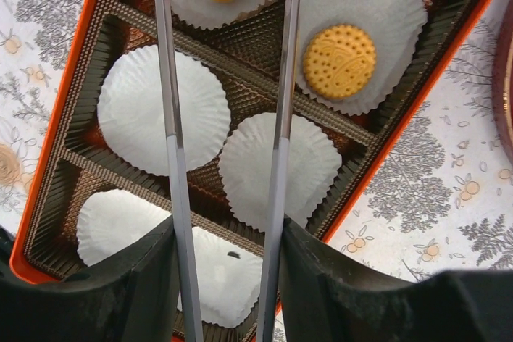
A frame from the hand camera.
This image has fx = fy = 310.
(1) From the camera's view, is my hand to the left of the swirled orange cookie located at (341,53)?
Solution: Yes.
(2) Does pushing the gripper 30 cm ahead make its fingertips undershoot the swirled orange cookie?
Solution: No.
